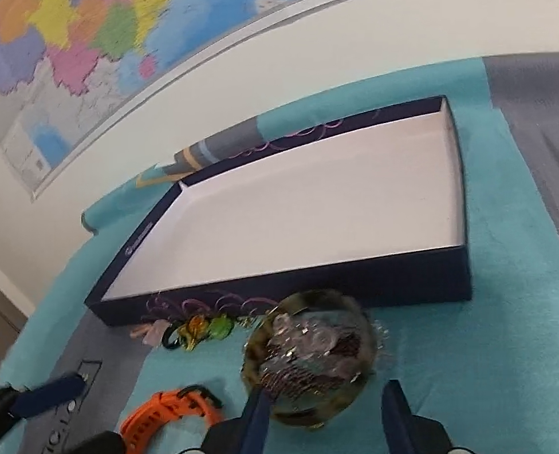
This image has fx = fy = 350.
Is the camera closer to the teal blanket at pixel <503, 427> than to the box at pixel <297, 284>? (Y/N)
Y
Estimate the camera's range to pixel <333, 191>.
0.261 m, roughly.
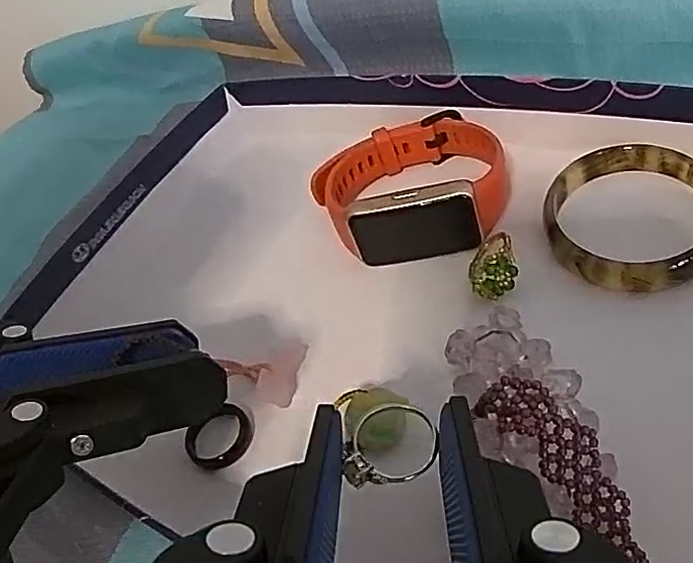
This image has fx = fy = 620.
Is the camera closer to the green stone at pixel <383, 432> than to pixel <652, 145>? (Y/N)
Y
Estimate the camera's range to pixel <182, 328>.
0.160 m, roughly.
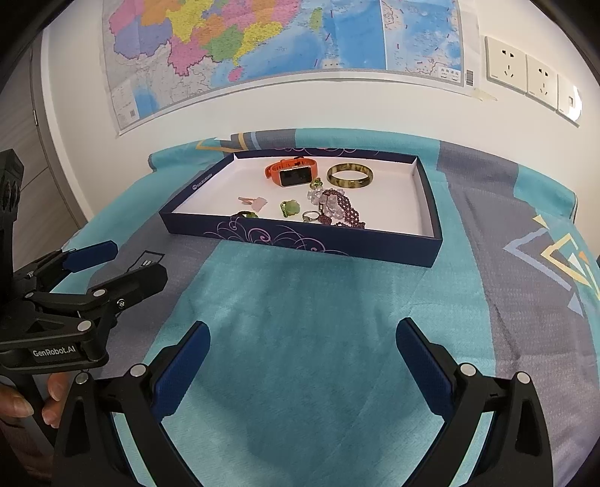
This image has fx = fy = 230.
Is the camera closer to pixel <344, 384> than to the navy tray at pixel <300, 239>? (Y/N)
Y
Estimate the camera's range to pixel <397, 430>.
0.092 m, roughly.
